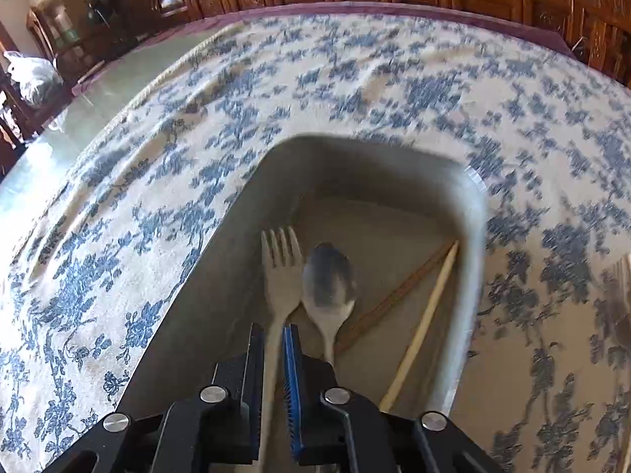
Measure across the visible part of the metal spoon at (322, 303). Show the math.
True size ≈ 2.7 cm
Edge pixels: (303, 303), (354, 303)
Size in pixels = 354 - 303 = 51 px
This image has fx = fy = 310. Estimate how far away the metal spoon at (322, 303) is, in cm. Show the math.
Depth = focal length × true size / size in pixels = 310 × 2.7 / 51 = 16.4 cm
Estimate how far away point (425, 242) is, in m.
0.175
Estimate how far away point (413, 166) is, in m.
0.153
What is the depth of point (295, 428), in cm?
7.2
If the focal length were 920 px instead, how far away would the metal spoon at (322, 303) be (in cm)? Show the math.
Depth = focal length × true size / size in pixels = 920 × 2.7 / 51 = 48.7 cm
